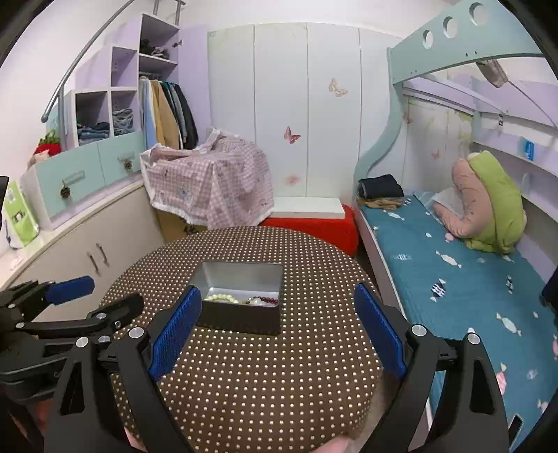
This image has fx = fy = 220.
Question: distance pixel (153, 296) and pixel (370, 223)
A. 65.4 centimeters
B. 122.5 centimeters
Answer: B

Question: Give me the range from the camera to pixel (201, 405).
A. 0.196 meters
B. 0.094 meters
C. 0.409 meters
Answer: A

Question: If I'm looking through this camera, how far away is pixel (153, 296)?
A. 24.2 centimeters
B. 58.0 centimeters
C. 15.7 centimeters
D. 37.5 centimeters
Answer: D

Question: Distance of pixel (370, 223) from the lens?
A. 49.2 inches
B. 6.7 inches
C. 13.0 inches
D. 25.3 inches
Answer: A

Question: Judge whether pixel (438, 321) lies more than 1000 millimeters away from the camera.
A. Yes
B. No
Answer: B

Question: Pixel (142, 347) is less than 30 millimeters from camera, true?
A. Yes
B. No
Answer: B

